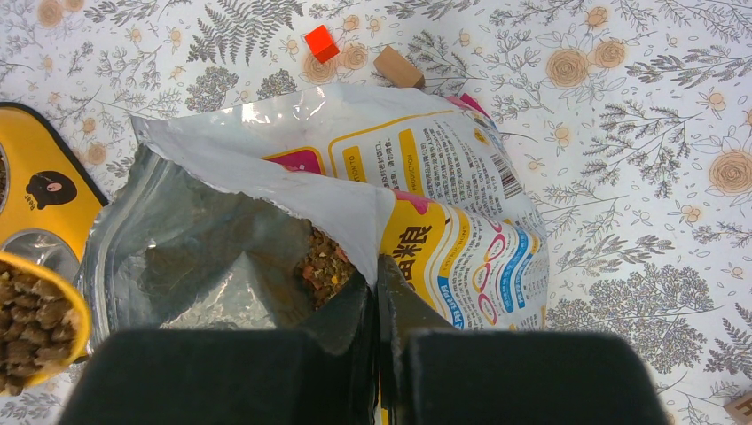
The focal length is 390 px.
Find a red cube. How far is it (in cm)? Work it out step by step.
Pixel: (320, 42)
Opposite edges: (313, 30), (329, 58)
Span in the image = √((329 - 313)² + (58 - 30)²) = 32 px
Actual span ≈ 3.3 cm
Distance = focal length × actual span / span in the image = 390 × 3.3 / 32 = 40.2 cm
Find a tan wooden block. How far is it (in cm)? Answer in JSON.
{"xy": [398, 67], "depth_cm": 39.2}
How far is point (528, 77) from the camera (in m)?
0.391
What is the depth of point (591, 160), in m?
0.381
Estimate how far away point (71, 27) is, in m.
0.498
